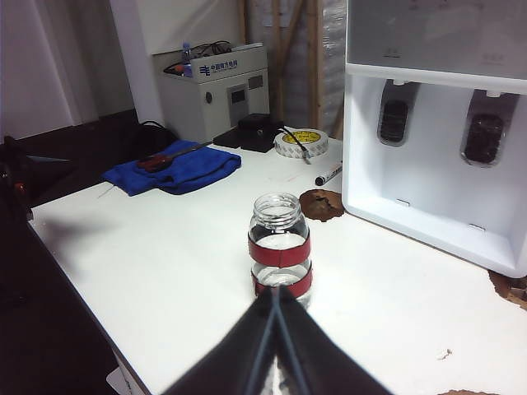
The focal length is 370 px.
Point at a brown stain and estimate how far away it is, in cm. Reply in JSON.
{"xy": [321, 205], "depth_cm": 60.9}
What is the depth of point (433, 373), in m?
0.338
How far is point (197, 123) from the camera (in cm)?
209.7
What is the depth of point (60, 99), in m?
3.428
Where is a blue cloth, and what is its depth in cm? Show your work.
Position in the image: (200, 168)
Edge pixels: (116, 185), (240, 161)
Size in the image = √((240 - 116)² + (185 - 161)²) = 126 px
True size ≈ 24.3 cm
Depth = focal length × true size / size in the image = 370 × 24.3 / 126 = 71.4 cm
